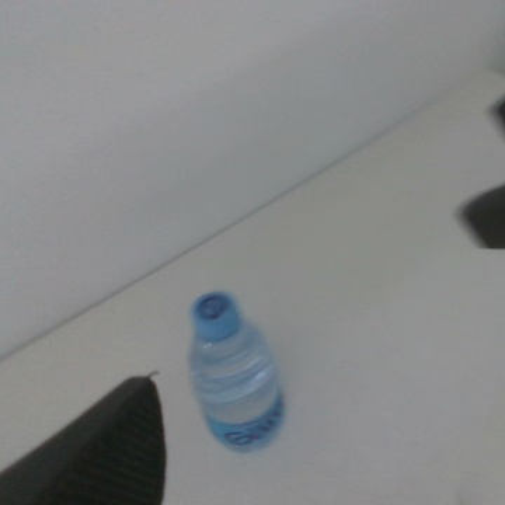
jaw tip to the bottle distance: 0.33 m
